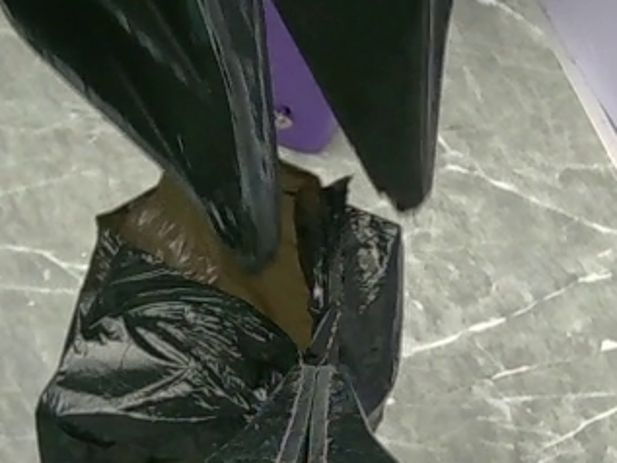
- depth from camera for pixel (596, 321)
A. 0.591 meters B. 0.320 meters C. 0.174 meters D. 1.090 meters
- A
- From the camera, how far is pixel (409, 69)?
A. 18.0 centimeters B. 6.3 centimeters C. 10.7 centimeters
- A
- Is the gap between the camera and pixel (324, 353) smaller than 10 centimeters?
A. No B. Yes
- A
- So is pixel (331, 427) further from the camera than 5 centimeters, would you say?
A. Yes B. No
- A
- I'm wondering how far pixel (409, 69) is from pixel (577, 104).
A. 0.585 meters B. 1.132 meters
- A
